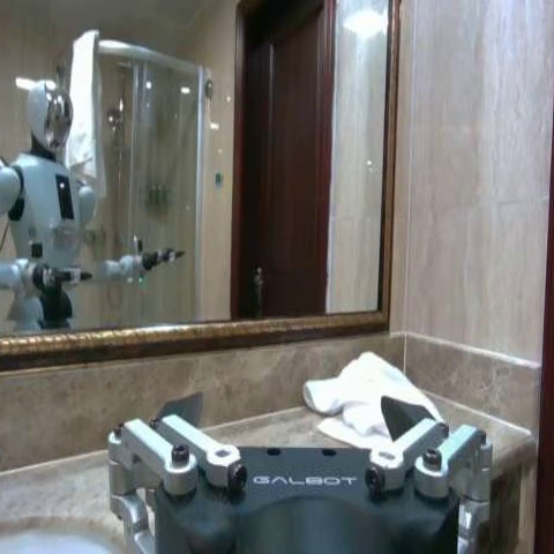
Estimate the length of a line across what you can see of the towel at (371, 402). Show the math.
Real size ≈ 23.9 cm
Opposite edges: (318, 429), (410, 383)
Apparent size = sqrt((410 - 318)^2 + (429 - 383)^2) = 103 px
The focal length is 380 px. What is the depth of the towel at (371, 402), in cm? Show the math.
Depth = focal length * real size / apparent size = 380 * 23.9 / 103 = 88.2 cm
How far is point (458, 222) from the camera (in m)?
1.018
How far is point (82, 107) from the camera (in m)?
2.046
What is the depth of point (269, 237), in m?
1.801
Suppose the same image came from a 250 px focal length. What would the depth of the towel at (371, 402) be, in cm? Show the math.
Depth = focal length * real size / apparent size = 250 * 23.9 / 103 = 58.0 cm
